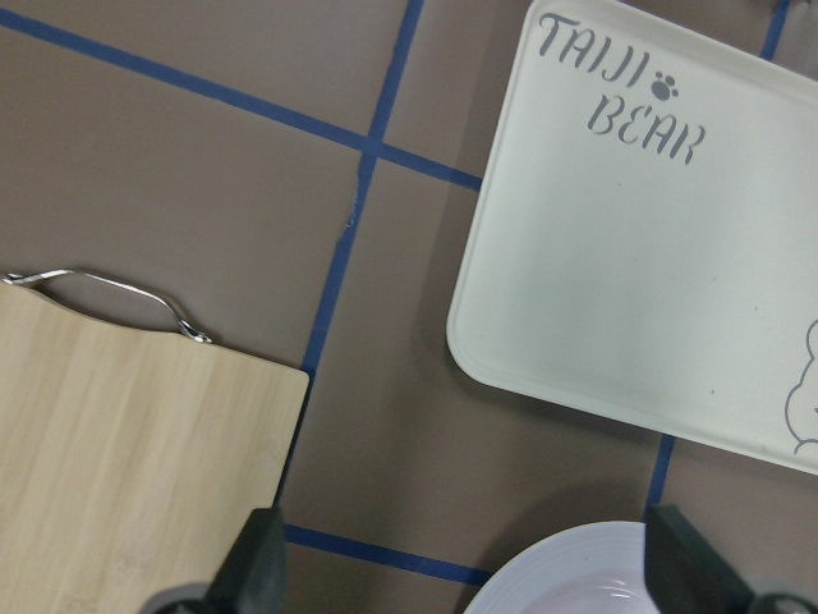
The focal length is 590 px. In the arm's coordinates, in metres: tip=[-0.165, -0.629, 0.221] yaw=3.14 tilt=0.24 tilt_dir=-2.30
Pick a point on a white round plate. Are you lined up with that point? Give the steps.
White round plate: at (583, 569)
Where the gripper would land: (378, 424)
Error right in the image ≈ 0.126 m
Error up in the image ≈ -0.092 m
Image right, in the arm's axes = (cos(yaw), sin(yaw)) = (cos(3.14), sin(3.14)) = (-1.000, 0.002)
Image up, in the arm's axes = (-sin(yaw), cos(yaw)) = (-0.002, -1.000)
Move = error right × image right + error up × image up = 0.126 × (-1.000, 0.002) + (-0.092) × (-0.002, -1.000) = (-0.126, 0.092) m
New position = tip + move = (-0.165, -0.629) + (-0.126, 0.092) = (-0.291, -0.537) m
Length of the move = √((-0.126)² + 0.092²) = 0.156 m
Lined up (within 0.02 m)? 0.156 ≥ 0.02, so no
